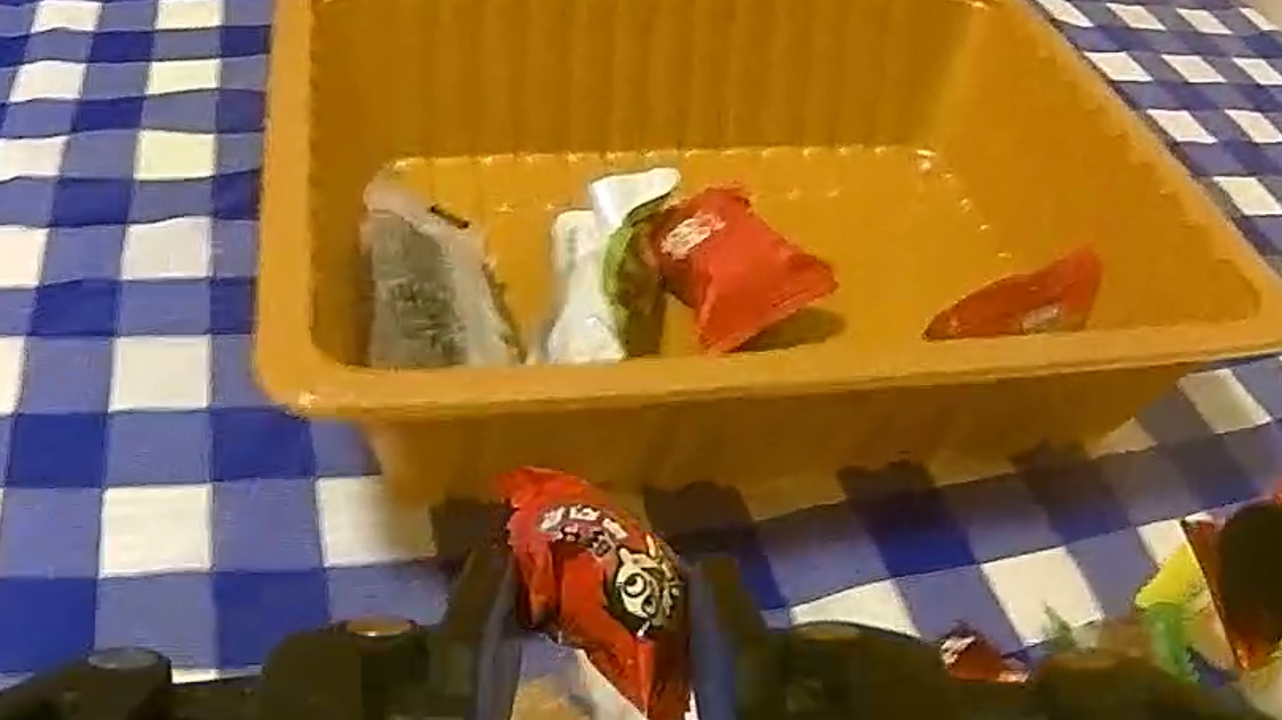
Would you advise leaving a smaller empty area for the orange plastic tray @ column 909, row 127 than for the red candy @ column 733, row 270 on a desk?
No.

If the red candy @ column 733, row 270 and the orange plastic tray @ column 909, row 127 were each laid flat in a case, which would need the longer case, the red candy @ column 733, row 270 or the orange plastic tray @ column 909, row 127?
The orange plastic tray.

